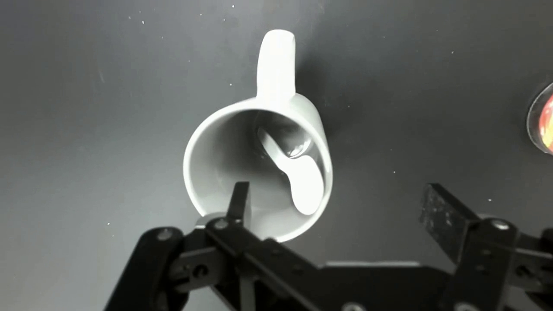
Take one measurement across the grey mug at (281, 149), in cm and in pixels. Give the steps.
Real size ≈ 7.2 cm
Opposite edges: (223, 107), (332, 186)
Apparent size = √((332 − 223)² + (186 − 107)²) = 135 px
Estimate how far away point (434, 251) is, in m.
0.316
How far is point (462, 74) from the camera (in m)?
0.262
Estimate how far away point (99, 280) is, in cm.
39.6
